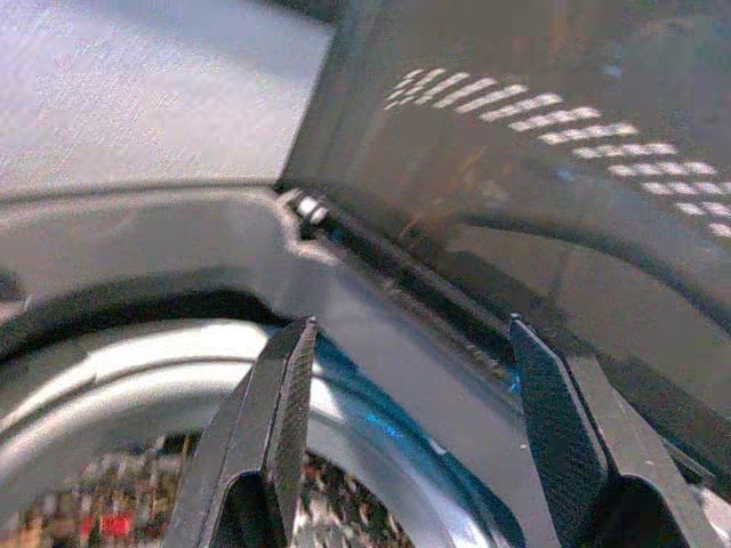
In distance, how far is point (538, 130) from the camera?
10.64 inches

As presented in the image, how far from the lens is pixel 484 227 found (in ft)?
0.974

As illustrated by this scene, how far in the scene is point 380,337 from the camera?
0.321 m

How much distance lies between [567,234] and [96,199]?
30.6 cm

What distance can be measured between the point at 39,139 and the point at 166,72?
13.1 cm

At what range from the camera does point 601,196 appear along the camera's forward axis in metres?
0.250

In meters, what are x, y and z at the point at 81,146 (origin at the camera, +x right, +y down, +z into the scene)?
(-0.273, -0.116, 0.439)

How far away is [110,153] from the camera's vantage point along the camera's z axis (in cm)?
45.9

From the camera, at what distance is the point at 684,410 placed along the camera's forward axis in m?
0.224

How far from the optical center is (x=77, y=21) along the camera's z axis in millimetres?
391

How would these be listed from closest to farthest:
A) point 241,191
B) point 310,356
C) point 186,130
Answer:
point 310,356
point 241,191
point 186,130

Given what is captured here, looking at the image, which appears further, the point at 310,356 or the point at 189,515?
the point at 310,356

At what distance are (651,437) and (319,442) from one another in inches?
16.11

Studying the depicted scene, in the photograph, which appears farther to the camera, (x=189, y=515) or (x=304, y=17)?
(x=304, y=17)

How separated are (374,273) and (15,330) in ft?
0.781

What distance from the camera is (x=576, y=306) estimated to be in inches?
10.20

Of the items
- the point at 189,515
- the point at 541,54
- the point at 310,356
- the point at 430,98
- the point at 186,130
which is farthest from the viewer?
the point at 186,130

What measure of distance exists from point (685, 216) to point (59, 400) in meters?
0.414

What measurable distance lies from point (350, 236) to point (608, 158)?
188 mm

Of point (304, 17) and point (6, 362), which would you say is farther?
point (304, 17)

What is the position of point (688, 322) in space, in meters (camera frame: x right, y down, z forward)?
(0.157, 0.027, 0.224)

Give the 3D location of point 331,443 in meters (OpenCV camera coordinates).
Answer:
(-0.033, 0.168, 0.439)

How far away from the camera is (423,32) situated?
320 mm
